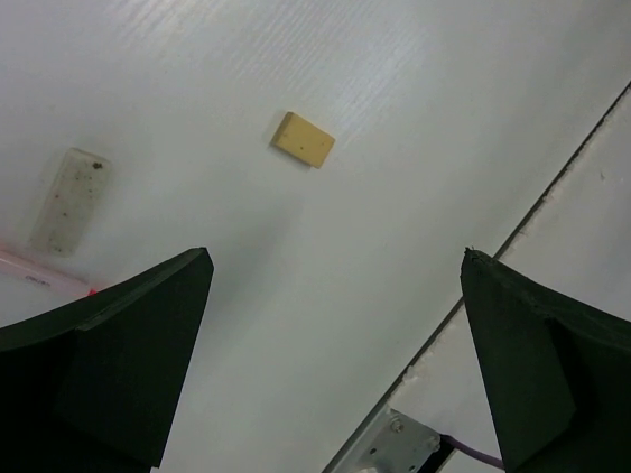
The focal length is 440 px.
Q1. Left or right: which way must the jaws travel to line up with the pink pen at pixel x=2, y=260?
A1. Left.

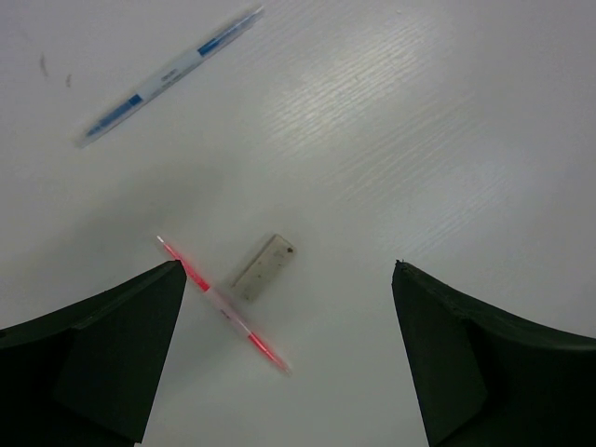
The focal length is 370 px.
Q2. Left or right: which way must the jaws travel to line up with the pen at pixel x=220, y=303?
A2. Left.

